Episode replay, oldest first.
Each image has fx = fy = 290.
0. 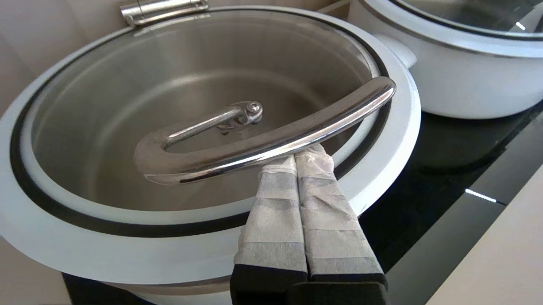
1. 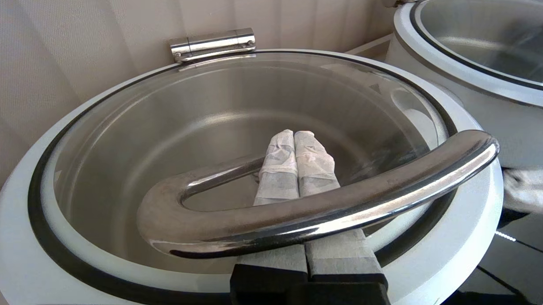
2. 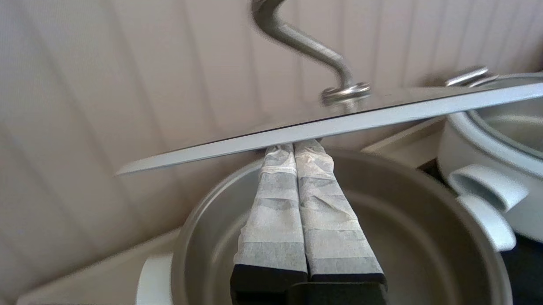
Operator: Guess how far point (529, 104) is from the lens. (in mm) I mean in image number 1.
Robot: 308 millimeters
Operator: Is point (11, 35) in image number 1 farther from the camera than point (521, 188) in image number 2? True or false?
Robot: false
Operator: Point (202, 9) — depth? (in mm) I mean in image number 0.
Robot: 380 millimeters
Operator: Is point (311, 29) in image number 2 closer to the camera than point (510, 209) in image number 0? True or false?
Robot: false
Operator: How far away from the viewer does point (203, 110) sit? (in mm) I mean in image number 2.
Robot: 437 millimeters
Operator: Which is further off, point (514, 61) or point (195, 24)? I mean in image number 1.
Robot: point (514, 61)
